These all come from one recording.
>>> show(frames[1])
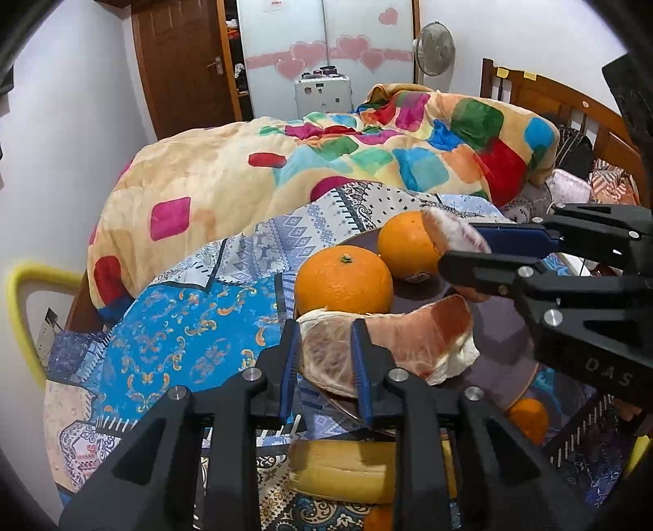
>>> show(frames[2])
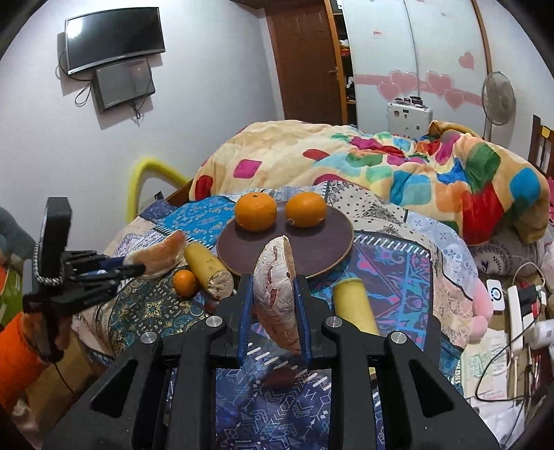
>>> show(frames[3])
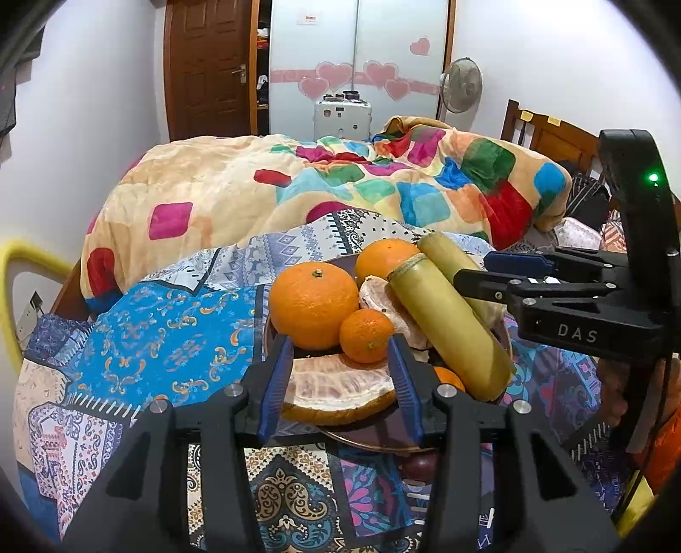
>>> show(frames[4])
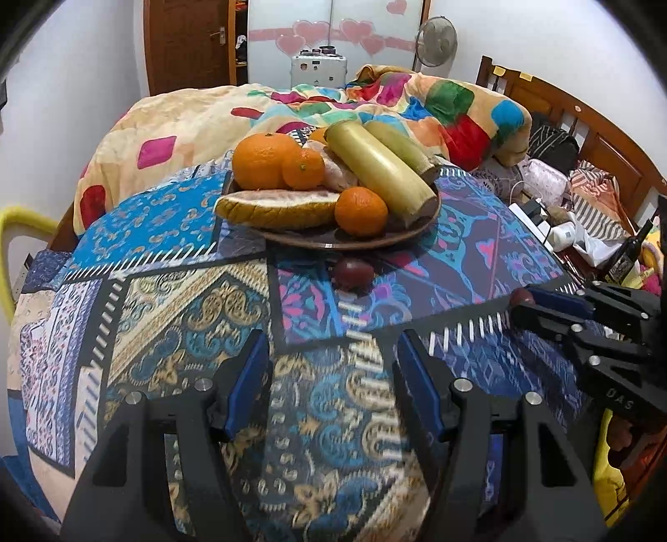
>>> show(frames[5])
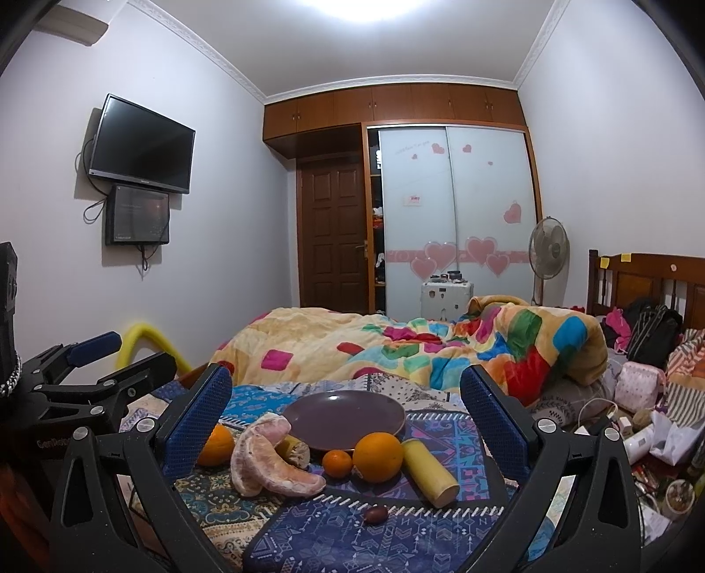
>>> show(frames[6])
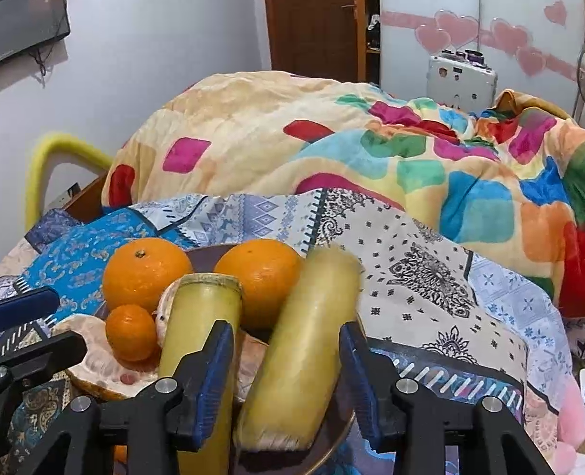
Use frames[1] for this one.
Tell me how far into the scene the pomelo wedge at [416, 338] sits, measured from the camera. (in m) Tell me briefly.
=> 0.127 metres.
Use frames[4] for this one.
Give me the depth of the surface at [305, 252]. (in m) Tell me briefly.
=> Close to 0.186 metres.
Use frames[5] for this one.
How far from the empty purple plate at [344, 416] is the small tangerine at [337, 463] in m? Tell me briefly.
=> Approximately 0.151 metres.
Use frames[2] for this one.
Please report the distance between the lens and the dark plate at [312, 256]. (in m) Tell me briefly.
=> 0.277 metres or so.
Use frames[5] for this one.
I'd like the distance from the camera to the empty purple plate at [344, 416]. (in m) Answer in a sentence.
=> It's roughly 0.423 metres from the lens.
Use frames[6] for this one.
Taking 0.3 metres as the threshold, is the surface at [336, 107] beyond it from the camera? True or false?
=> true
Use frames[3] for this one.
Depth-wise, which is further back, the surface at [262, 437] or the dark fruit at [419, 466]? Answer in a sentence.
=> The dark fruit at [419, 466] sits farther back.
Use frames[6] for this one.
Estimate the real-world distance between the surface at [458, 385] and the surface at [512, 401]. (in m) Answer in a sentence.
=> I get 0.045 metres.
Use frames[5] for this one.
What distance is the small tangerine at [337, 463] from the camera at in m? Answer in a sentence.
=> The small tangerine at [337, 463] sits about 0.272 metres away.
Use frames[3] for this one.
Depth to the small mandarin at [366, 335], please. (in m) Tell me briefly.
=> Approximately 0.149 metres.
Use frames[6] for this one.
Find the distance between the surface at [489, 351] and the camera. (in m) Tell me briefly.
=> Somewhere near 0.156 metres.
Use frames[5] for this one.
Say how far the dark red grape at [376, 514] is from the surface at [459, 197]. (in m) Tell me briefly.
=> About 2.305 metres apart.
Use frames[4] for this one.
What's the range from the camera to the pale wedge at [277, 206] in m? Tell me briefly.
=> Maybe 0.161 metres.
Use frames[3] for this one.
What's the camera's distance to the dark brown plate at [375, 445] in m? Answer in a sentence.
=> I'd estimate 0.121 metres.
